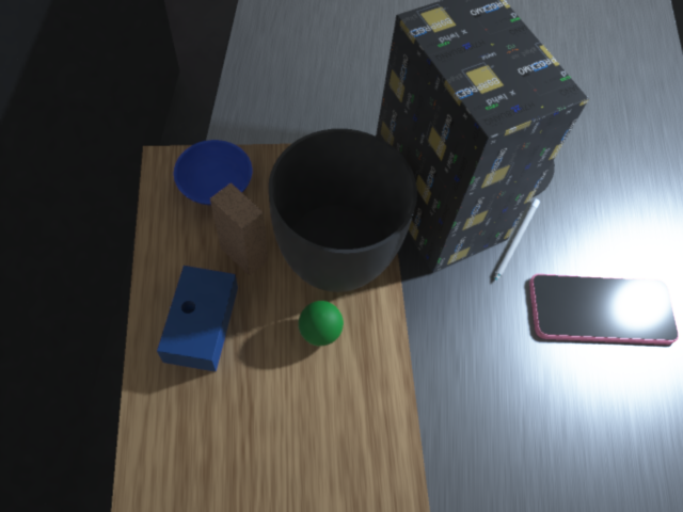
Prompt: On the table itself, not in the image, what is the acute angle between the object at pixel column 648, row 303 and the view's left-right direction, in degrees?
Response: 1

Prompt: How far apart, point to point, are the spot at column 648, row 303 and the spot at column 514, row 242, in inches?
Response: 5.7

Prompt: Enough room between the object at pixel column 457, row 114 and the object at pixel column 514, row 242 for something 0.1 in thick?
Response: Yes

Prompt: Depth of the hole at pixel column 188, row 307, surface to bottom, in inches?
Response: 0.8

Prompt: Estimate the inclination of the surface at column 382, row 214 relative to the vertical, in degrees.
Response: 15

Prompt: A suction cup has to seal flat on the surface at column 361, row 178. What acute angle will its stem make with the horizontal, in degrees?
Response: 8

